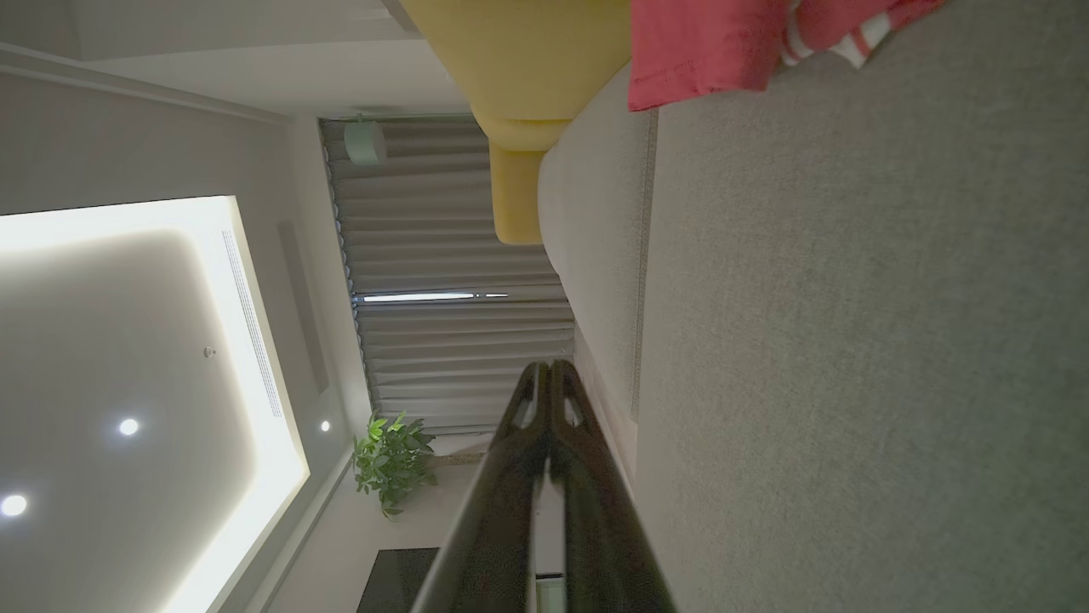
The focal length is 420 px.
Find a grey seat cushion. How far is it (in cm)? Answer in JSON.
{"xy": [599, 163], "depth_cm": 65.9}
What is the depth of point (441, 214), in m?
3.53
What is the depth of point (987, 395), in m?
0.10
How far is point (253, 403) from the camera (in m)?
3.02
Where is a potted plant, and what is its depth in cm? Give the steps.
Location: (391, 454)
Edge pixels: (357, 489), (425, 433)
Apparent span = sqrt((425 - 357)**2 + (489 - 433)**2) = 88 px
True span ~ 67.1 cm
Depth = focal length * true span / apparent span = 420 * 67.1 / 88 = 320.2 cm
